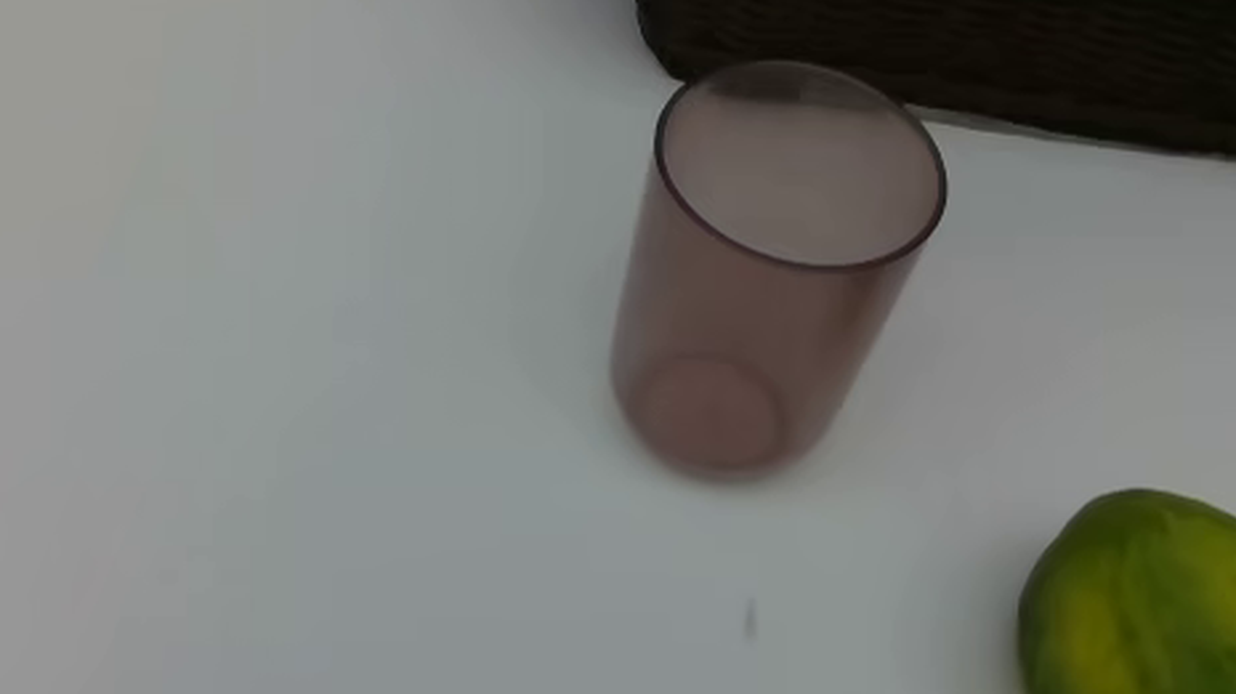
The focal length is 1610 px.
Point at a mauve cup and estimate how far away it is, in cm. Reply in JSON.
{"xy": [769, 277], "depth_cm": 35.6}
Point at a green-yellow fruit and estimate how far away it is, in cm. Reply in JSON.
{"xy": [1160, 631], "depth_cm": 36.0}
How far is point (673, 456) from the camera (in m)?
0.43
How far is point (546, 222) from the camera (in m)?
0.48
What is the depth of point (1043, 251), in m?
0.50
